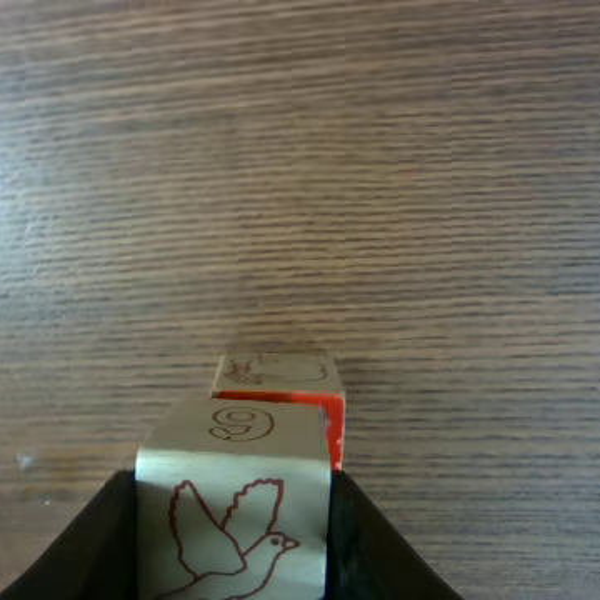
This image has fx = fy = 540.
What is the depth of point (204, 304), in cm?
14.6
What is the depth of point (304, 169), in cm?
13.7
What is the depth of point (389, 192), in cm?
13.7
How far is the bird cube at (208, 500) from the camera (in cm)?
8.4
